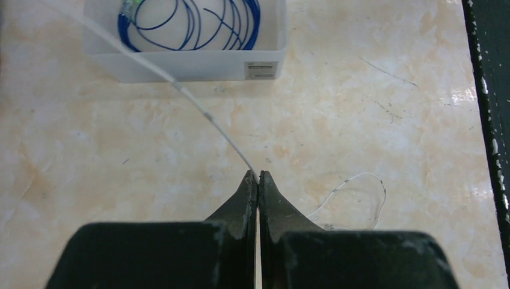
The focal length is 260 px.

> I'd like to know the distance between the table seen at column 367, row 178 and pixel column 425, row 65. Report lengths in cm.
Approximately 14 cm.
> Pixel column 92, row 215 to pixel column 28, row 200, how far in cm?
Just about 6 cm.
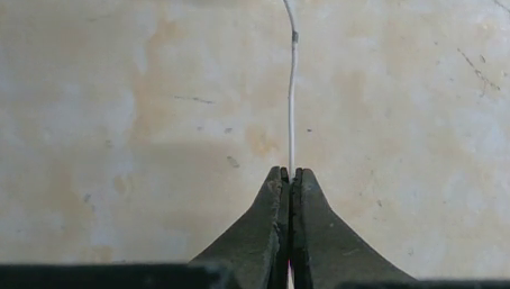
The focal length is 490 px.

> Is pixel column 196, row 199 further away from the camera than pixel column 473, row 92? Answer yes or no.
No.
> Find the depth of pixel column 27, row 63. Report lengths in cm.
Pixel column 27, row 63 sits about 19 cm away.
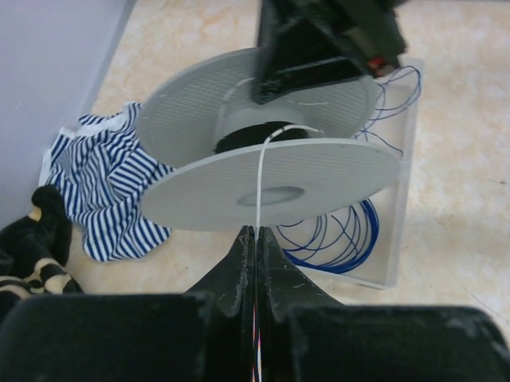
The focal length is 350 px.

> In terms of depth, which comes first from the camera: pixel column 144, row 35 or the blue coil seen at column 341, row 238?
The blue coil seen at column 341, row 238, it seems.
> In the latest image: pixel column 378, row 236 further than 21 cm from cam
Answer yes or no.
Yes.
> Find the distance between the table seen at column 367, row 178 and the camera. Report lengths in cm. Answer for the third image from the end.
I'd say 25 cm.
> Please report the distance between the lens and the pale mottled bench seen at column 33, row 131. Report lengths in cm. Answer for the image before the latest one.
19 cm, roughly.
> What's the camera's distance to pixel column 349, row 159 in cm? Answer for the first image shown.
Depth: 26 cm.
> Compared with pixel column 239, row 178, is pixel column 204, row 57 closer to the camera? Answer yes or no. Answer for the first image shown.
Yes.
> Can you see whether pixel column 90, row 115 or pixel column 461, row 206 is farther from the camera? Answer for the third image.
Pixel column 90, row 115 sits farther back.
